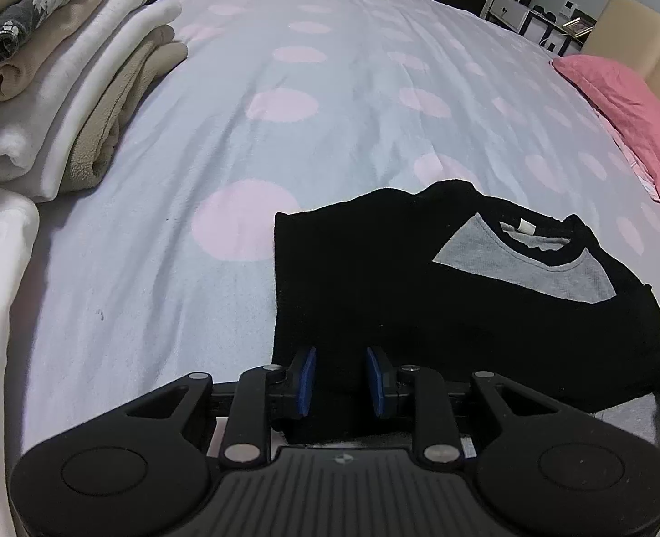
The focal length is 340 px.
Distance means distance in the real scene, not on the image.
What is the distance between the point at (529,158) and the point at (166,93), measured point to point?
447 mm
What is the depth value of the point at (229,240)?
211 mm
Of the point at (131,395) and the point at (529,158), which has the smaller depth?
the point at (131,395)
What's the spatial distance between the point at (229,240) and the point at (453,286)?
153 mm
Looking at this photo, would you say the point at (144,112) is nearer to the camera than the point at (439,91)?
yes
